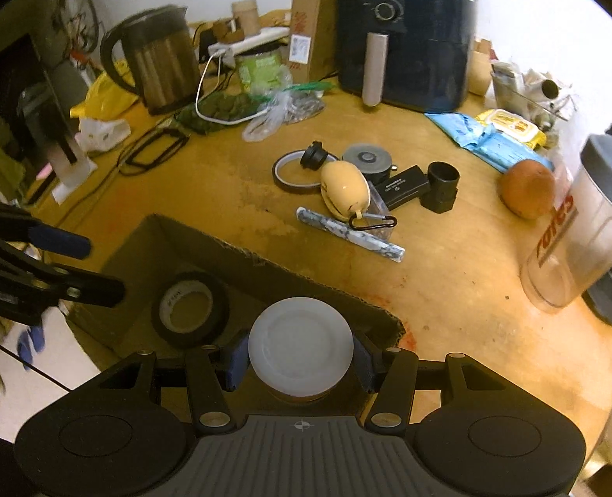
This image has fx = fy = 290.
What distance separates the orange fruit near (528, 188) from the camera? About 271 millimeters
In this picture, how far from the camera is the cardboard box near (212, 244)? About 223 millimeters
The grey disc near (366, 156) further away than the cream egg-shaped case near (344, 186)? Yes
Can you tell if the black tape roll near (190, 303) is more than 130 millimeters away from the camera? Yes
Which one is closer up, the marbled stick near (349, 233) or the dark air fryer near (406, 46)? The marbled stick
